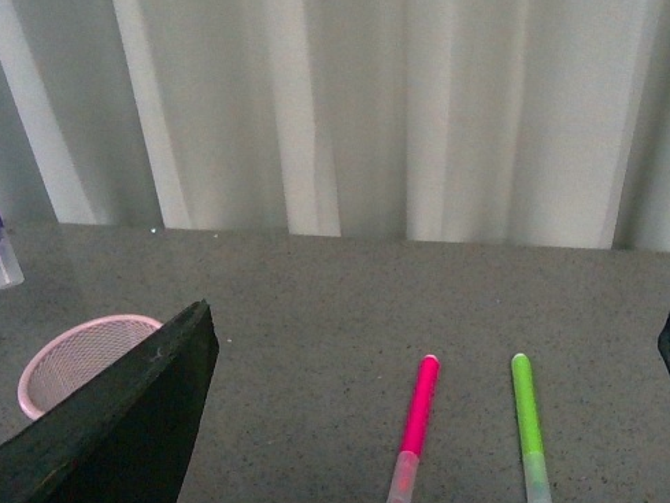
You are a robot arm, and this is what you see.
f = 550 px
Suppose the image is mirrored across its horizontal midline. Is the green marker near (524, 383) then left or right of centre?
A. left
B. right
B.
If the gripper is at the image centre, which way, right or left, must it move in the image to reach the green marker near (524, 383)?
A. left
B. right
B.
